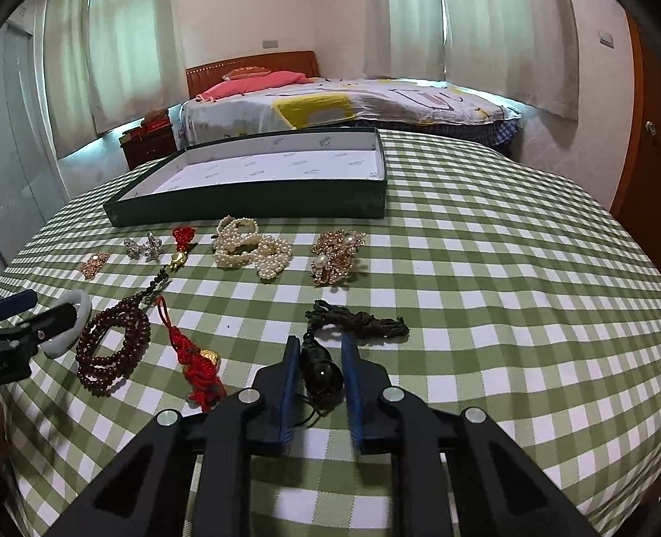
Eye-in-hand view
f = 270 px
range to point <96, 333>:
13.2 centimeters
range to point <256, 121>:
62.7 centimeters
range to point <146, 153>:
165.7 centimeters
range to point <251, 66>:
200.5 centimeters
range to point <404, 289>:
16.1 centimeters
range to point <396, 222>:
21.9 centimeters
